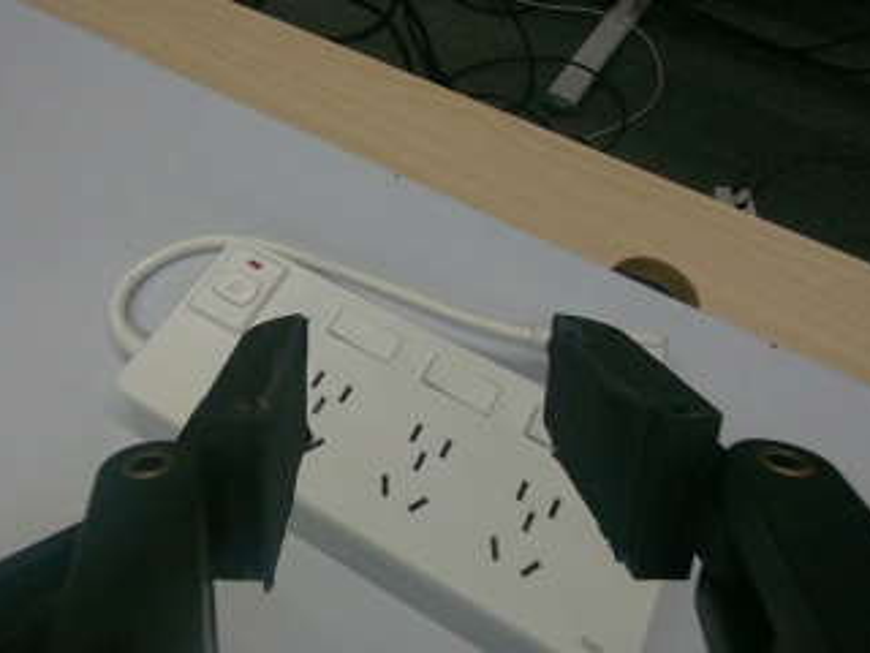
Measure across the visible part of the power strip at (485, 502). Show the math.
True size ≈ 21.0 cm
Endpoints: (176, 311), (653, 606)
Size in the image = √((653 - 176)² + (606 - 311)²) = 561 px
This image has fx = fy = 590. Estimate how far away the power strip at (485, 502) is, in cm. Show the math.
Depth = focal length × true size / size in the image = 590 × 21.0 / 561 = 22.1 cm
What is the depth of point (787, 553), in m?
0.055
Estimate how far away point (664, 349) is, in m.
0.234
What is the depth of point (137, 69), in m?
0.358
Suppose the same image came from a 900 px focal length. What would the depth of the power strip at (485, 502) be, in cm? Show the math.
Depth = focal length × true size / size in the image = 900 × 21.0 / 561 = 33.7 cm
